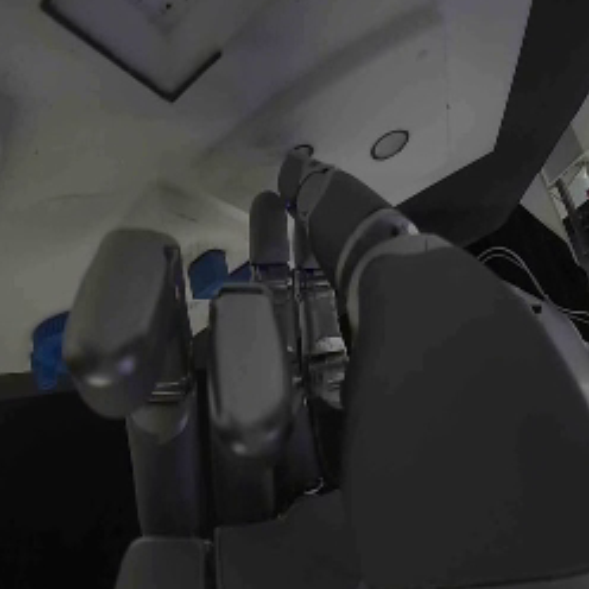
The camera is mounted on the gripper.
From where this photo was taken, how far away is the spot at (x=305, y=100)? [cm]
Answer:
10.8 centimetres
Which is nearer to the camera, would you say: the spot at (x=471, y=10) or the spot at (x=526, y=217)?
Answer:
the spot at (x=471, y=10)
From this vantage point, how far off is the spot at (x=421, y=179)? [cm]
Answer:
20.0 centimetres
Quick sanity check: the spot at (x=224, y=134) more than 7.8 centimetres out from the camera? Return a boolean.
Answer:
true
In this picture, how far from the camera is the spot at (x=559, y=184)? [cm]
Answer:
106.7 centimetres
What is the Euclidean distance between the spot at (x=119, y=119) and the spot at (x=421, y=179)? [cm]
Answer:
18.1 centimetres
